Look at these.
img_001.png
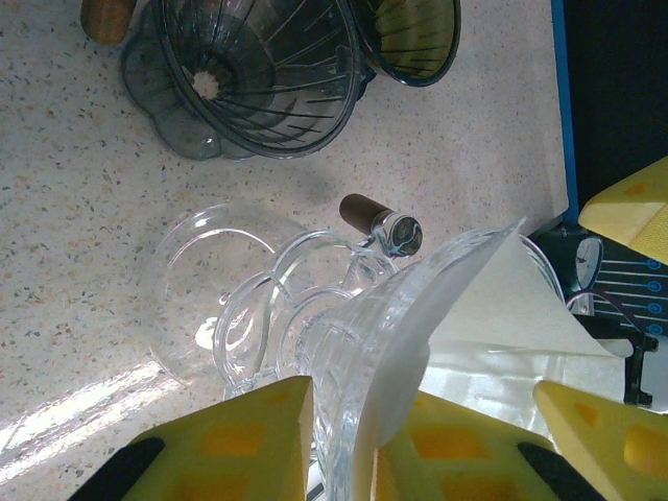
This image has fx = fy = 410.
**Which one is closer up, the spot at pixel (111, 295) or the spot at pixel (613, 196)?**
It's the spot at pixel (613, 196).

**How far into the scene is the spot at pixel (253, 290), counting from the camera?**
It's roughly 10.7 inches from the lens.

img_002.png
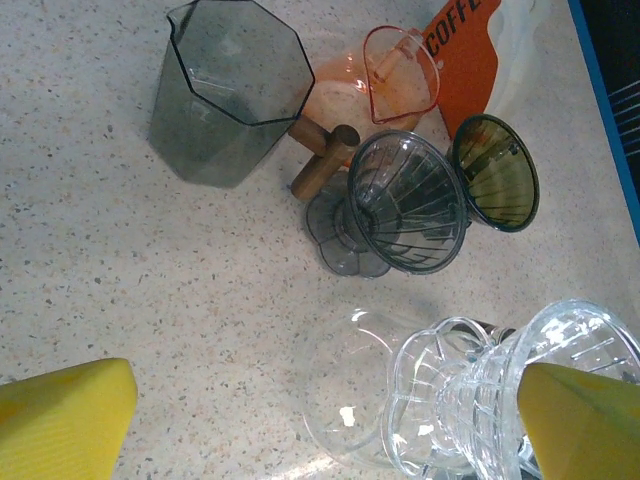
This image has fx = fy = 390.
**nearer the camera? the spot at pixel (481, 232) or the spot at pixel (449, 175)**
It looks like the spot at pixel (449, 175) is nearer.

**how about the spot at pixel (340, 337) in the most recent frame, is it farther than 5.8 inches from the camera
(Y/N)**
Y

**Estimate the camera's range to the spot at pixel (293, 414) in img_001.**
Roughly 2.8 inches from the viewpoint.

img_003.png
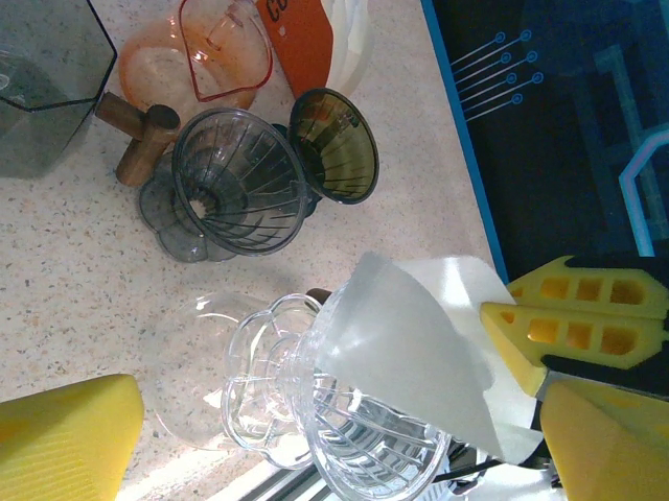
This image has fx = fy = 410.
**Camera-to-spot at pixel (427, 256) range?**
Depth: 22.4 inches.

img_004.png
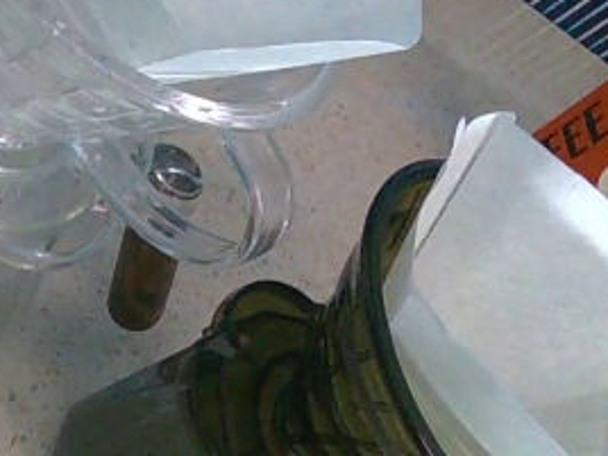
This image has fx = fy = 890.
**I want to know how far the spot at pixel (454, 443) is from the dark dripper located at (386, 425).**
That's roughly 0.6 inches.

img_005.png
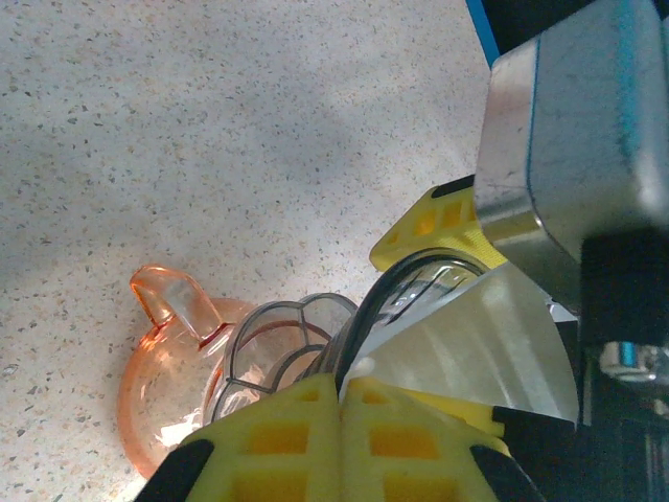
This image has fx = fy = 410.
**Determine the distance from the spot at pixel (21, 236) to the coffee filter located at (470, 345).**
Looks like 8.1 inches.

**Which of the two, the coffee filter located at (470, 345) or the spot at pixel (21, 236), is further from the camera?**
The spot at pixel (21, 236).

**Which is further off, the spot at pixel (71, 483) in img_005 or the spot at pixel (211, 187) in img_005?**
The spot at pixel (211, 187) in img_005 is deeper.

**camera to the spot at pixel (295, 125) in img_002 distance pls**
Maybe 9.8 inches.

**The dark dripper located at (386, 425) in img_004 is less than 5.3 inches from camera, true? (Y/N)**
N

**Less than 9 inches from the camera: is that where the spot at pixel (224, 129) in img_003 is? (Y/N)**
N

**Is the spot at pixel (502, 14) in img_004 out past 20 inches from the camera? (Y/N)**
Y

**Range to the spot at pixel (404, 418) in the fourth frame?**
The camera is 7.5 inches from the spot at pixel (404, 418) in the fourth frame.

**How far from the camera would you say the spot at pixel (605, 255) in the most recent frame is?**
Around 2.0 inches.

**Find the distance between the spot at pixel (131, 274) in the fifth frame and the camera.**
It's roughly 8.6 inches from the lens.

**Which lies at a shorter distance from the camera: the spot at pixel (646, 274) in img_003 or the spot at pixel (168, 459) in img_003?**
That's the spot at pixel (646, 274) in img_003.

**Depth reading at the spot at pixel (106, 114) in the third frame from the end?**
Roughly 9.1 inches.

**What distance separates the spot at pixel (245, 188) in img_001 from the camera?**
About 10.5 inches.

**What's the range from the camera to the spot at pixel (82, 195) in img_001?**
It's roughly 8.2 inches from the lens.

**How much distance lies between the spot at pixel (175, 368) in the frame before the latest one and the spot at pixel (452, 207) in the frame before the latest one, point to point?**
Looks like 3.8 inches.

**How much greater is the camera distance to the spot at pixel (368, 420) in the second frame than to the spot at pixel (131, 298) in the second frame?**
by 2.4 inches

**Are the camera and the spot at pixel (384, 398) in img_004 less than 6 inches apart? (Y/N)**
N

